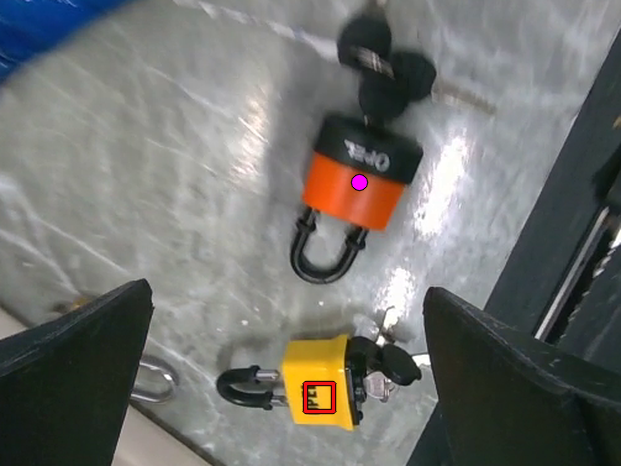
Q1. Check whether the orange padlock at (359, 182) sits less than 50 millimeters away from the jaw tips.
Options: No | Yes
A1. No

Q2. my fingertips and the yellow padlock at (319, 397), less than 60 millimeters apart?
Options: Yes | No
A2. No

